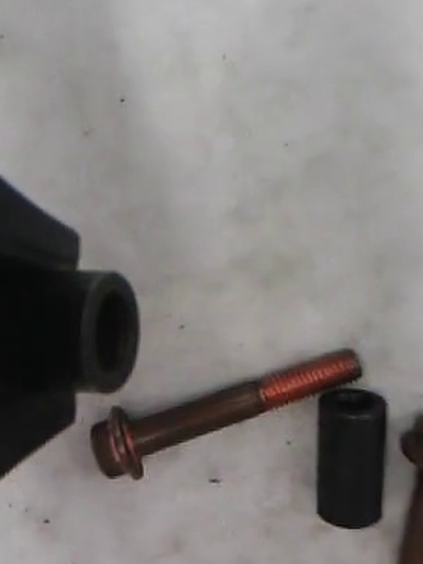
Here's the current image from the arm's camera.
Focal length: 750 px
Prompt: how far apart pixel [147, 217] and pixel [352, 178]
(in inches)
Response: 2 in

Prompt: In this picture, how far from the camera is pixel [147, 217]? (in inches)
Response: 8 in

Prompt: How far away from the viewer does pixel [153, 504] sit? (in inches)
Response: 8 in

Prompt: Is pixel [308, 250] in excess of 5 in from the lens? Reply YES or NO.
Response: YES

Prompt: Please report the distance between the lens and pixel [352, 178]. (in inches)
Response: 7 in

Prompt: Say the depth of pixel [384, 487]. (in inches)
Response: 8 in

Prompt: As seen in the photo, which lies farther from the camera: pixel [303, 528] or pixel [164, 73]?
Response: pixel [303, 528]

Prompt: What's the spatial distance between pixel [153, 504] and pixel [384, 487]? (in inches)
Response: 3 in

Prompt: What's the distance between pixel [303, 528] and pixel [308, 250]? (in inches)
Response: 3 in

